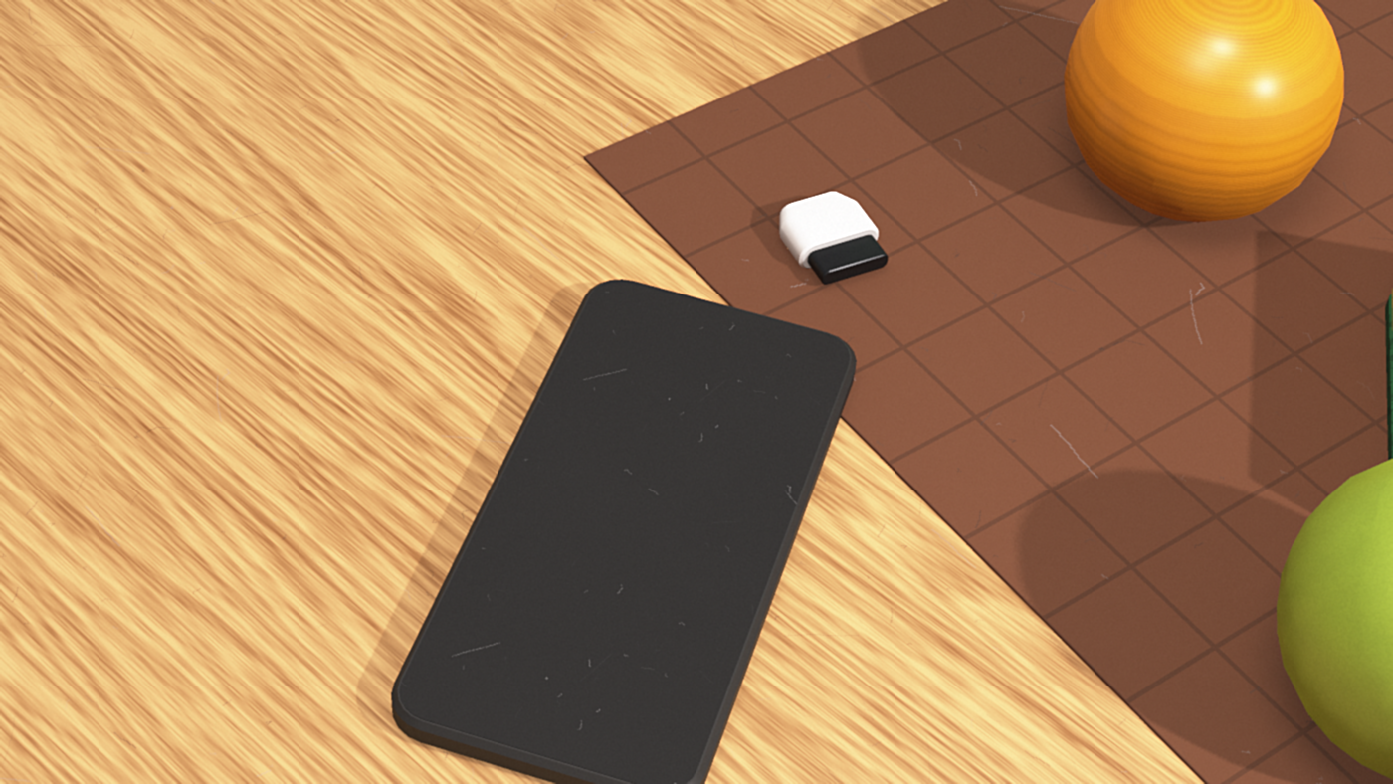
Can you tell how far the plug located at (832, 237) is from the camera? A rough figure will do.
69 centimeters
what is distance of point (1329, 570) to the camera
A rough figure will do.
56 centimeters
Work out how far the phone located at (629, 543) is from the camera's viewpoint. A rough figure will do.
61 centimeters
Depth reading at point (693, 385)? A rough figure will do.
65 centimeters
